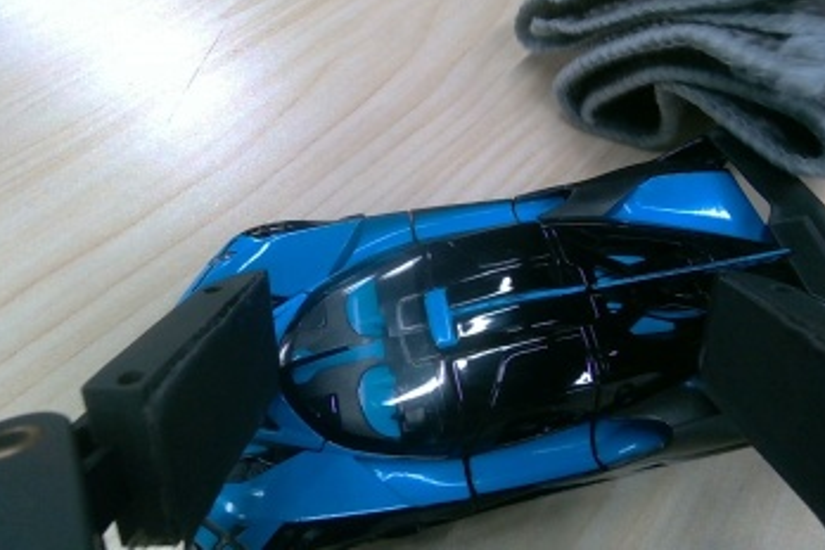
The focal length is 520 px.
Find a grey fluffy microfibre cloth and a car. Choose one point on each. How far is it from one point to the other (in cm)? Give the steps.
Grey fluffy microfibre cloth: at (776, 58), depth: about 11.2 cm
Car: at (489, 323), depth: about 9.4 cm
Difference across the image: about 8.6 cm
Depth difference = 11.2 - 9.4 = 1.8 cm
Total distance = sqrt(difference across the image^2 + depth difference^2) = sqrt(8.6^2 + 1.8^2) = 8.8 cm
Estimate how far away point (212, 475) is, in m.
0.069
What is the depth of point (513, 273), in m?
0.099
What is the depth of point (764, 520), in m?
0.110
